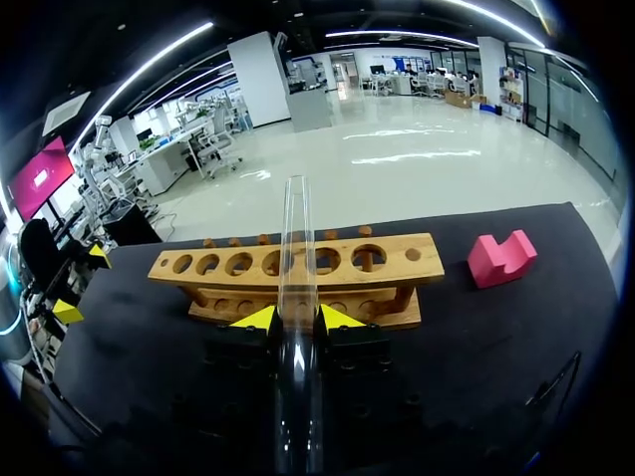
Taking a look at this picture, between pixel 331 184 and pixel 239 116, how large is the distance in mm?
4010

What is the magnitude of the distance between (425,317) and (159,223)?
277.2 cm

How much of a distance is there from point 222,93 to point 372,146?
4627 mm

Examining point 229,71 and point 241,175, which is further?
point 229,71

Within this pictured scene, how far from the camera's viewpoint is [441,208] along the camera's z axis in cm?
148.6

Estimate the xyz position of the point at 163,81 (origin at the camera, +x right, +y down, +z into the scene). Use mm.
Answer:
(-4040, -4212, 3274)

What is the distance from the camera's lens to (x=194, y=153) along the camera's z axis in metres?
2.764

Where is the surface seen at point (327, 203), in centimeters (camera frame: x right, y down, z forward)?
(8.4, -28.6, 174.4)

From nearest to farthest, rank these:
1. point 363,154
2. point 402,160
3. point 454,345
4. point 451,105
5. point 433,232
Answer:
point 454,345, point 433,232, point 402,160, point 363,154, point 451,105

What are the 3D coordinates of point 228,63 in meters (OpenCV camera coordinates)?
(-2.310, -4.731, 3.825)

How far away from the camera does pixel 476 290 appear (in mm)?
169

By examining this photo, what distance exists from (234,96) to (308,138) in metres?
3.119

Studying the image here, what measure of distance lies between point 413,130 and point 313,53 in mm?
4299

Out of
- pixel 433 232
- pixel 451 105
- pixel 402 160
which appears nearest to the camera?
pixel 433 232

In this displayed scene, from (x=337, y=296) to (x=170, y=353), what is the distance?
0.200 metres

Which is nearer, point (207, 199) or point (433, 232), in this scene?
point (433, 232)

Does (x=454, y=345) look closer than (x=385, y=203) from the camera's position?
Yes

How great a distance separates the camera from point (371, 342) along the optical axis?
0.070 m

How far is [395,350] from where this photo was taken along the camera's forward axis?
15.2 centimetres

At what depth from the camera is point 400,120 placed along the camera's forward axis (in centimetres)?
313.8

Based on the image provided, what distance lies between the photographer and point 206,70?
386.8cm

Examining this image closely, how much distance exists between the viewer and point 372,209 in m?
1.602

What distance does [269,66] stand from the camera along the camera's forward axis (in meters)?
3.342
